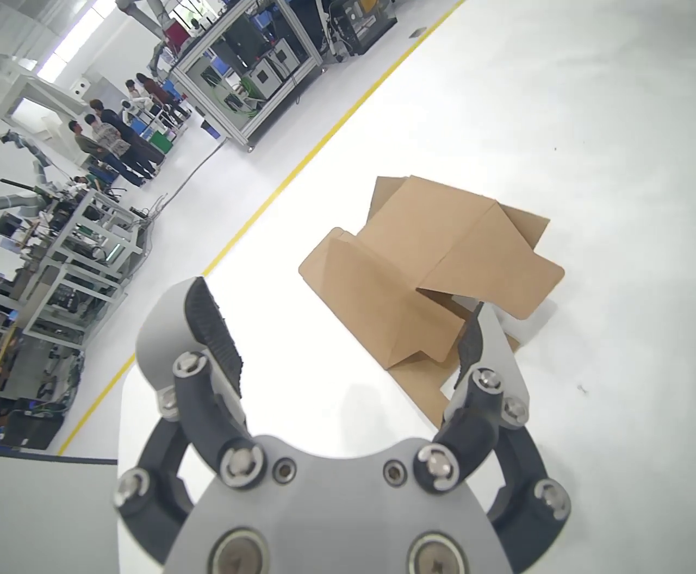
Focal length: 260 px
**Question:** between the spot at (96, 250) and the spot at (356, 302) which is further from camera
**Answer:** spot at (96, 250)

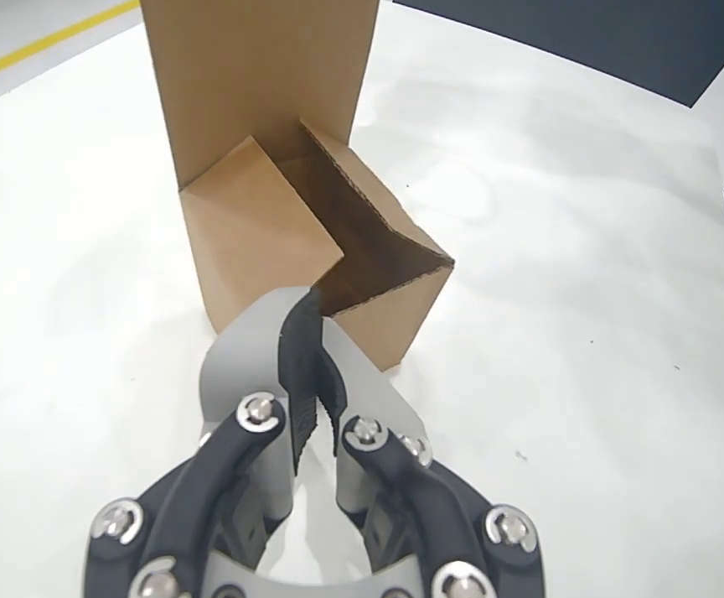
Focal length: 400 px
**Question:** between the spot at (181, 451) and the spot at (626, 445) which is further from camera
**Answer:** spot at (626, 445)

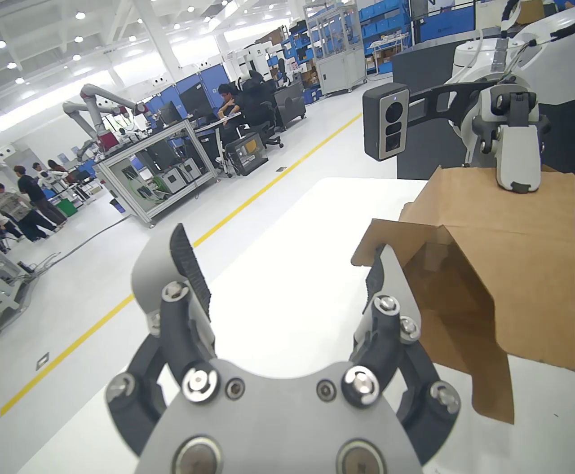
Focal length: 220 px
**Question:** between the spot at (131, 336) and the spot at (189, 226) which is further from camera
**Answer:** spot at (189, 226)

